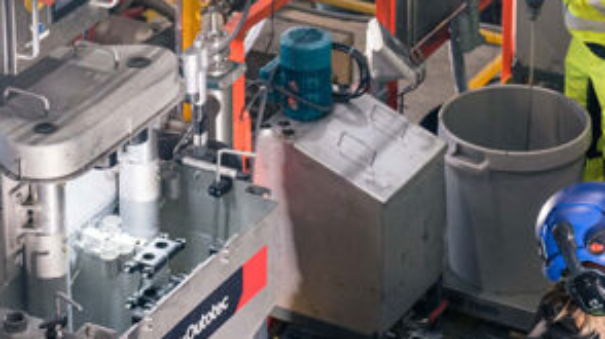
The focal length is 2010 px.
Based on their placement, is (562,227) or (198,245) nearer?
(562,227)

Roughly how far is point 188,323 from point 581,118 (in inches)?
103

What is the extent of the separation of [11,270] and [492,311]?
257 cm

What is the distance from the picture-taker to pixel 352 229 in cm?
755

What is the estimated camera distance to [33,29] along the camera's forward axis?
5865 millimetres

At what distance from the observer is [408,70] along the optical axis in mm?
8046

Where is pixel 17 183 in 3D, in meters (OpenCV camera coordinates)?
(-0.84, 0.04, 6.00)

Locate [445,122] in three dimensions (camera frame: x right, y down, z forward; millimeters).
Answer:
(591, -196, 8301)

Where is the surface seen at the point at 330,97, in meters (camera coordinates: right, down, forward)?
(0.11, -0.28, 7.69)

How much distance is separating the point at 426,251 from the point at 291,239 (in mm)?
541

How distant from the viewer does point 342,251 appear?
759 centimetres

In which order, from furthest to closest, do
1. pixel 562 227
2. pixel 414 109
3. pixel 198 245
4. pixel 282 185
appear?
pixel 414 109, pixel 282 185, pixel 198 245, pixel 562 227

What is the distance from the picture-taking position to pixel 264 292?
6592 millimetres

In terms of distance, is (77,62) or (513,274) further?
(513,274)

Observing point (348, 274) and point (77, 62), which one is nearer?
point (77, 62)

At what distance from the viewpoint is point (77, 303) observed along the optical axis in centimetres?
609

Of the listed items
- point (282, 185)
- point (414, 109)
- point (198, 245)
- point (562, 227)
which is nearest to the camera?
point (562, 227)

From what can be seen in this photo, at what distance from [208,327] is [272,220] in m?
0.45

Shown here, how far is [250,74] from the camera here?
1044 cm

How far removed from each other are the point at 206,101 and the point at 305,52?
78 centimetres

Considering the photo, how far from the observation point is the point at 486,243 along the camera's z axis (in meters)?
8.02

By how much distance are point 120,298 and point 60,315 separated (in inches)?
12.7

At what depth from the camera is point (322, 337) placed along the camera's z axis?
8062mm
